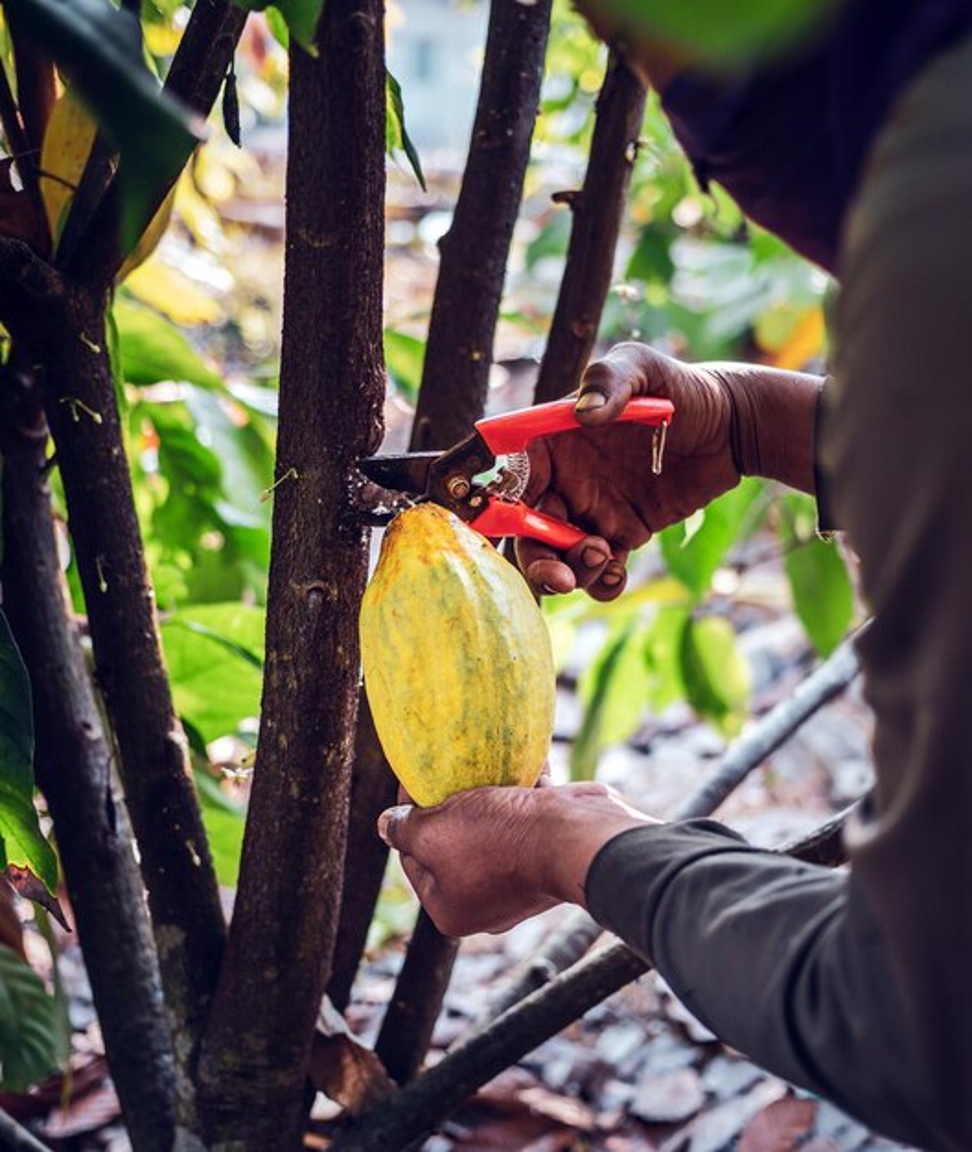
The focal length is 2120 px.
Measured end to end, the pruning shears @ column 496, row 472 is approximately 0.20 m.
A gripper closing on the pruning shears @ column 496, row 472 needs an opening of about 0.07 m.
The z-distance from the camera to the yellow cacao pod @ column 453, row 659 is 1.25 m.
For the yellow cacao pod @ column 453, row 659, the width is 0.11 m.
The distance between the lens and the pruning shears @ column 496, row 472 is 1.42 m.
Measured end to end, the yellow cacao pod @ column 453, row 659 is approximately 0.17 m.
